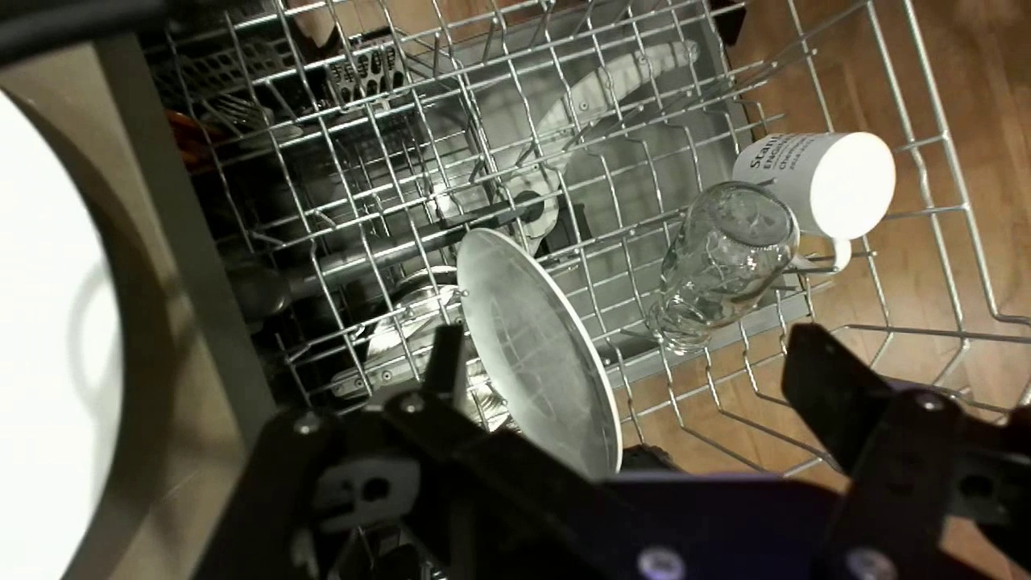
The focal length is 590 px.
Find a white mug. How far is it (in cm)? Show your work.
Pixel: (849, 184)
Opposite edges: (779, 134), (879, 222)
Size in pixels = √((879 - 779)² + (222 - 134)²) = 133 px
True size ≈ 10.5 cm
Depth = focal length · true size / size in pixels = 590 · 10.5 / 133 = 46.6 cm
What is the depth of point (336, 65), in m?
0.499
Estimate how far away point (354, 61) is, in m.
0.473
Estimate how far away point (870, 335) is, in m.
1.218
